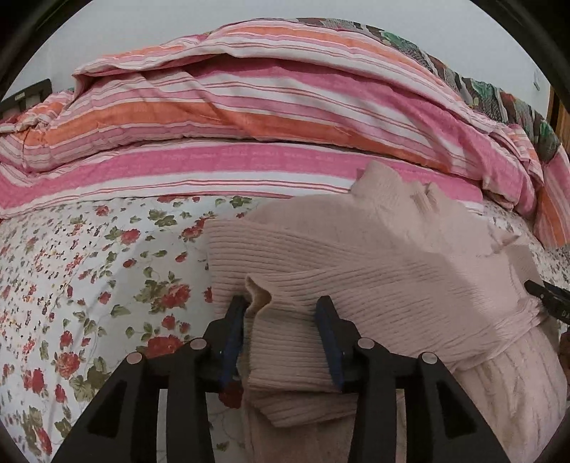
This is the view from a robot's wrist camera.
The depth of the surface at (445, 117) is 8.5 in.
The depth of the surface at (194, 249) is 6.1 in.
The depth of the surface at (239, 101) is 8.5 in.
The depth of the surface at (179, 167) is 9.0 in.
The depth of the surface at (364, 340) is 3.0 in.
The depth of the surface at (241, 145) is 10.3 in.
